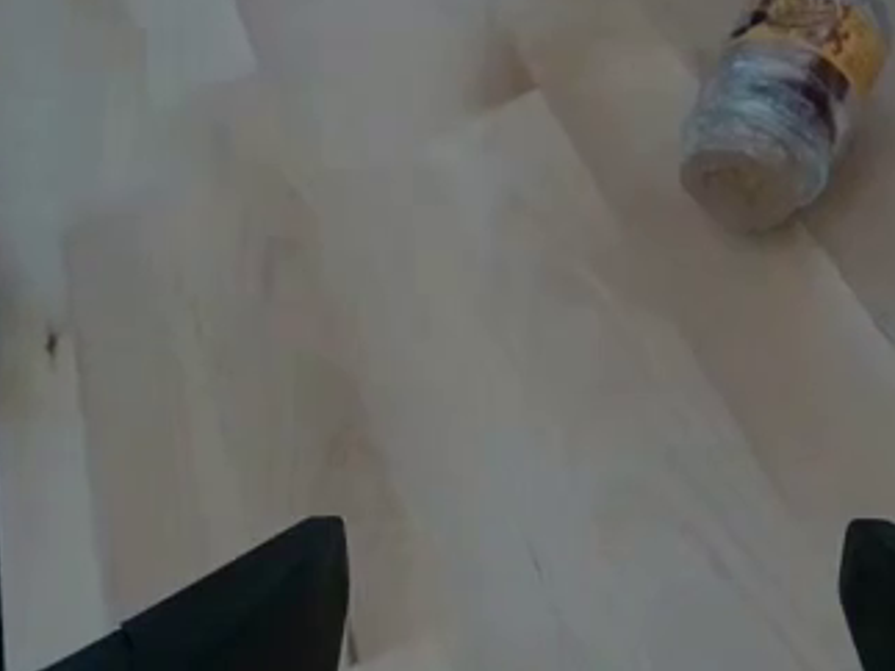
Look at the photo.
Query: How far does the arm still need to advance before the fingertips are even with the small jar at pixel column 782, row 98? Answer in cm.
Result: About 14 centimetres along the axis.
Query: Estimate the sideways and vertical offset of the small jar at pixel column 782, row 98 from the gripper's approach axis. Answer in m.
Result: Go 0.06 metres to the right and 0.05 metres up.
